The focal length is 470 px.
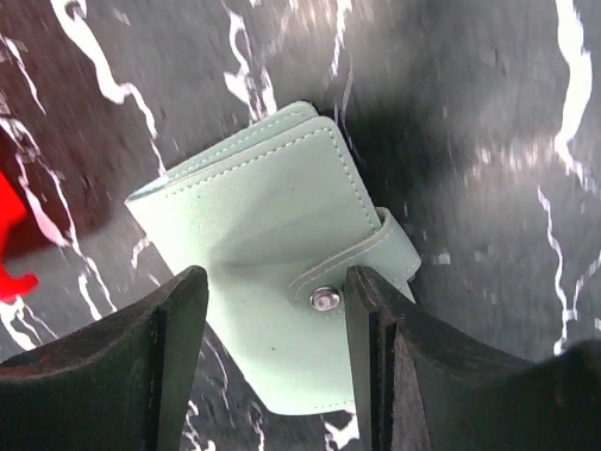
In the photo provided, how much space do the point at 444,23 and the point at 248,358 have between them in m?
0.130

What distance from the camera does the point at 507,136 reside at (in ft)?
0.457

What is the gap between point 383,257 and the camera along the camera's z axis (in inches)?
5.86

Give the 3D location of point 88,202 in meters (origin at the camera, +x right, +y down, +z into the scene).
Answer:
(-0.084, -0.009, 0.184)

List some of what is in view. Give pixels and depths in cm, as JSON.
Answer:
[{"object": "card holder", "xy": [258, 242], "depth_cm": 15.1}, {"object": "metal snap", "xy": [324, 298], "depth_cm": 15.5}]

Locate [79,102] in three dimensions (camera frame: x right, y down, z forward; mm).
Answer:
(-79, -44, 166)

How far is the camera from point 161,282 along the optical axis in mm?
194

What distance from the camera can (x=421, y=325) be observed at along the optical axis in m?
0.093

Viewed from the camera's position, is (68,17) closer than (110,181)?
Yes

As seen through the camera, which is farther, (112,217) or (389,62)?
(112,217)

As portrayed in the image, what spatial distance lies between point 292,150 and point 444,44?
53mm

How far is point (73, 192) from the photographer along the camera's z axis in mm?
184

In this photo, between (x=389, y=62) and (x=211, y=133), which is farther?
(x=211, y=133)

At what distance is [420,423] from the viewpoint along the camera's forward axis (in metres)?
0.071

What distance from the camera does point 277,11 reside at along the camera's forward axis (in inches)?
5.44

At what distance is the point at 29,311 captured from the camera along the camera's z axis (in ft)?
0.722

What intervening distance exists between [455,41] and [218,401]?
0.588 feet
